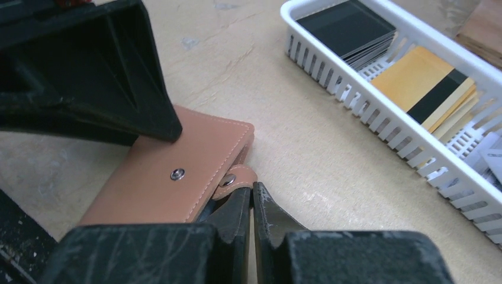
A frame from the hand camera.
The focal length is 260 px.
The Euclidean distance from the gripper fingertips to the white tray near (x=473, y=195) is 0.14 m.
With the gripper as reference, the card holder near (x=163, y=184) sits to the left.
